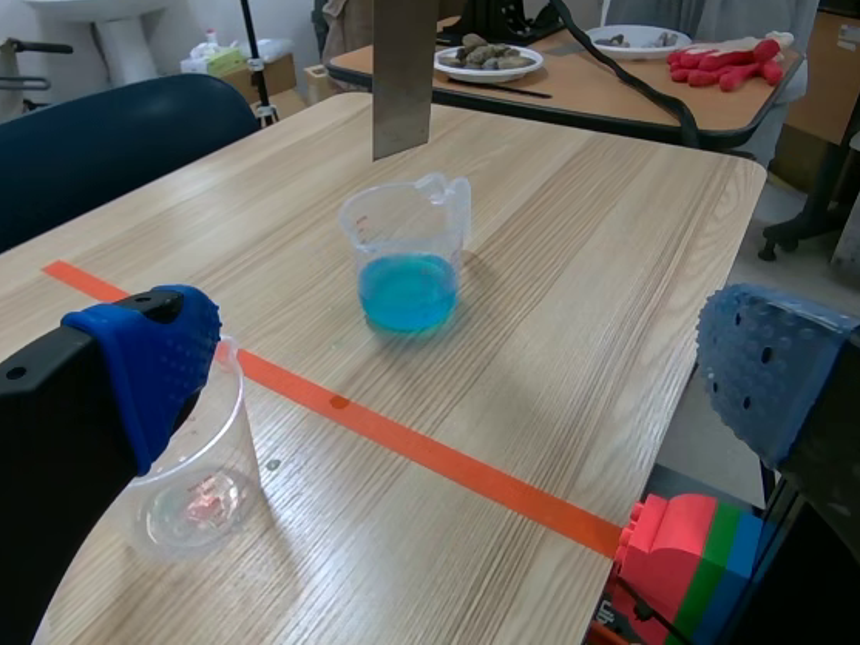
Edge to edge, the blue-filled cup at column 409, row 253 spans 77 mm.
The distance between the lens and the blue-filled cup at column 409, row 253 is 417 mm.
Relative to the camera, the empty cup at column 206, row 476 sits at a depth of 283 mm.
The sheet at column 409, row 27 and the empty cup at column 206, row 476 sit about 254 mm from each other.
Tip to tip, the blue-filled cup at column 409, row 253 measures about 116 mm.
